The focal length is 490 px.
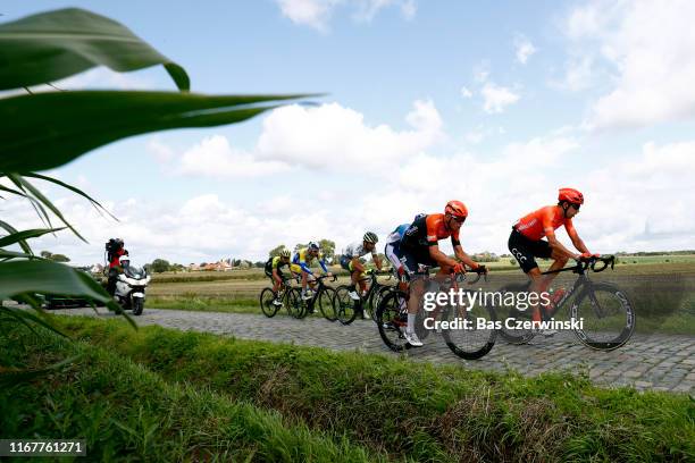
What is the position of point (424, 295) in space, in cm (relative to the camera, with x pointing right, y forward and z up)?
(112, 708, -93)

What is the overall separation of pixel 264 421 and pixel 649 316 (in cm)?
813

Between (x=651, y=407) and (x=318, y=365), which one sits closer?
(x=651, y=407)

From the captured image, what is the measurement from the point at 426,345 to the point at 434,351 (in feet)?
1.71

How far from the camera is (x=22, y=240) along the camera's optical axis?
66.2 inches

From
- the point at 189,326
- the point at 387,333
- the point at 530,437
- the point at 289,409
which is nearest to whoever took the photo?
the point at 530,437

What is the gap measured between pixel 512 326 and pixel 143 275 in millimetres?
11510

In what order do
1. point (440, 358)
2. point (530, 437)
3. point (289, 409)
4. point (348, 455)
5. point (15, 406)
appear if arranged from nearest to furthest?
point (15, 406) < point (348, 455) < point (530, 437) < point (289, 409) < point (440, 358)

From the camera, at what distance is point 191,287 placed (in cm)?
4022

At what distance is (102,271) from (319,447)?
17924 millimetres

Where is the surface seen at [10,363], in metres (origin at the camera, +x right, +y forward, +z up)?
(-1.99, 2.88, -0.78)

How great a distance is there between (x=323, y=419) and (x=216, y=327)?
6.83 meters

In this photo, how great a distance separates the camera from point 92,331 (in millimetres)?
8875

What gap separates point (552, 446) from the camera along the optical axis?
3.37 metres

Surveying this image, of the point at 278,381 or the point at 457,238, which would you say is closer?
the point at 278,381

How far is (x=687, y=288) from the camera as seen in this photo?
11656mm

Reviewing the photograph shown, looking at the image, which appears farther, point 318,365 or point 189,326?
point 189,326

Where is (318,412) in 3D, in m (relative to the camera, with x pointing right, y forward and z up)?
(-0.27, 4.57, -1.70)

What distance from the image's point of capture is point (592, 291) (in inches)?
268

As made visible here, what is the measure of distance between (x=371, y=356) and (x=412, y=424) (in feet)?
4.81

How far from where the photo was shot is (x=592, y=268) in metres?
6.61

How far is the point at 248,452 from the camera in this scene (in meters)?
2.70

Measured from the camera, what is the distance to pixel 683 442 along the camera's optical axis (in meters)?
3.09
